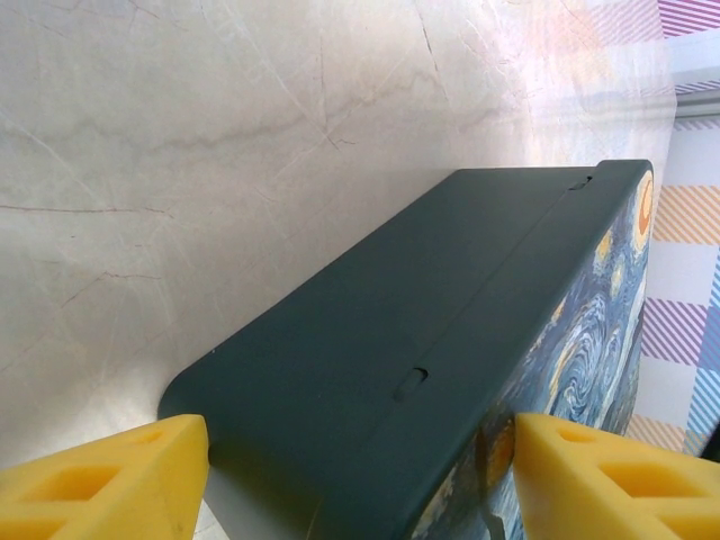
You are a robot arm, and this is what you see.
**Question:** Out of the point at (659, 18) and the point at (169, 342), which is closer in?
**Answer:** point at (169, 342)

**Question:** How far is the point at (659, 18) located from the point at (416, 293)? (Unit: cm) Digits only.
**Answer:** 54.7

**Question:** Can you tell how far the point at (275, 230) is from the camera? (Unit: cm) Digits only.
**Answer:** 13.0

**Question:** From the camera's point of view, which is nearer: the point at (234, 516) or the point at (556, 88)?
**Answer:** point at (234, 516)

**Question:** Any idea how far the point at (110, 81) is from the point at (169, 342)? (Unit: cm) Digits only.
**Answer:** 6.1

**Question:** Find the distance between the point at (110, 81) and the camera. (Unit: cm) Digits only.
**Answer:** 9.3

